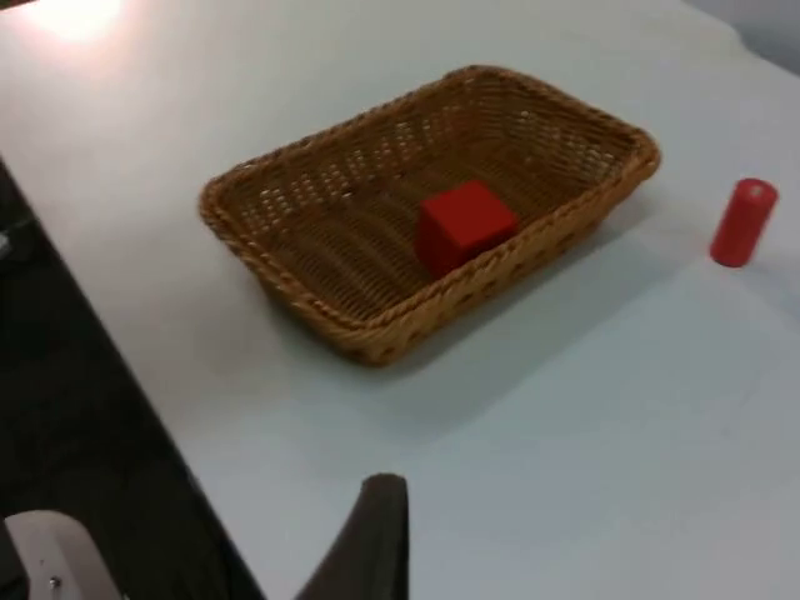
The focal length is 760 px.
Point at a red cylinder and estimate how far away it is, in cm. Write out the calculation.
Location: (754, 199)
Edge pixels: (724, 265), (762, 181)
Span in the image = sqrt((762 - 724)^2 + (265 - 181)^2) = 92 px
Physical span: about 6.5 cm
Distance = focal length * physical span / span in the image = 760 * 6.5 / 92 = 53.7 cm
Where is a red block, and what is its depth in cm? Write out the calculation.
Location: (465, 221)
Edge pixels: (416, 248), (500, 200)
Span in the image = sqrt((500 - 416)^2 + (248 - 200)^2) = 97 px
Physical span: about 6.7 cm
Distance = focal length * physical span / span in the image = 760 * 6.7 / 97 = 52.5 cm
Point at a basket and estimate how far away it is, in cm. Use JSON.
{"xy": [318, 213], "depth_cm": 57.7}
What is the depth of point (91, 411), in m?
1.418
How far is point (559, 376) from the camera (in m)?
0.488
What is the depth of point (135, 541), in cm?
124.3
